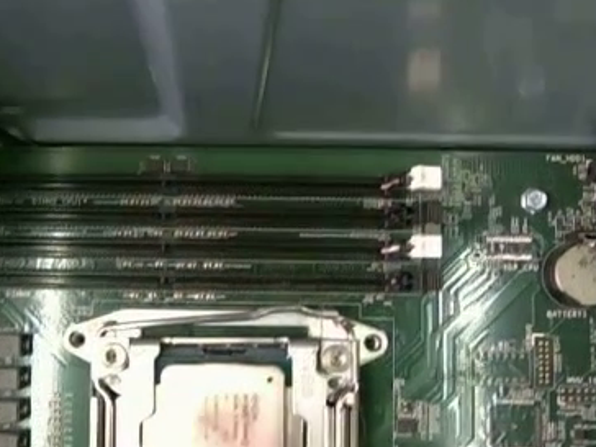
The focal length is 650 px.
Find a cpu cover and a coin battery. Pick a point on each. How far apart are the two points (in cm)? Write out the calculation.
Cpu cover: pixel (325, 431), depth ~ 19.8 cm
Coin battery: pixel (582, 274), depth ~ 20.1 cm
Difference in the image plane ~ 9.4 cm
Depth difference = 20.1 - 19.8 = 0.3 cm
Total distance = sqrt(difference in the image plane**2 + depth difference**2) = sqrt(9.4**2 + 0.3**2) = 9.4 cm
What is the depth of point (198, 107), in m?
0.180
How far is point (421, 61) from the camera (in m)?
0.146
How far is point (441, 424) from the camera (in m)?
0.205
